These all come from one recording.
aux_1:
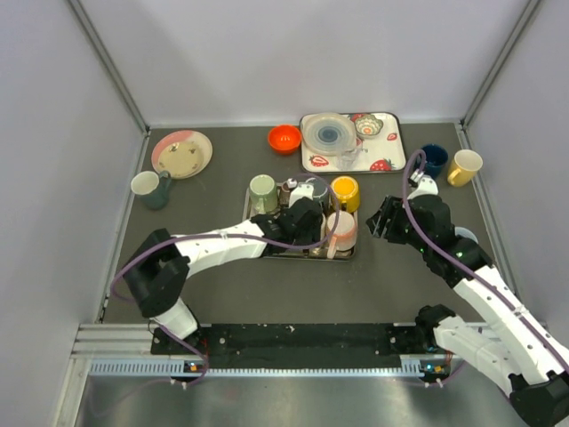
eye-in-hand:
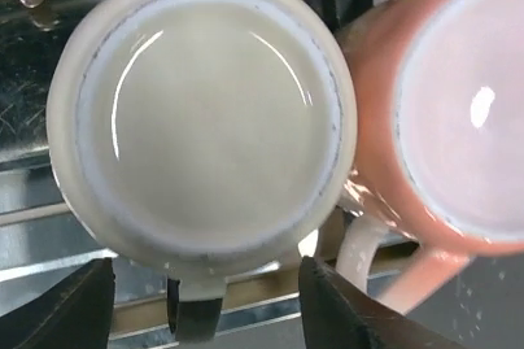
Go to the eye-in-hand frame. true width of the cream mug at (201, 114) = 80 millimeters
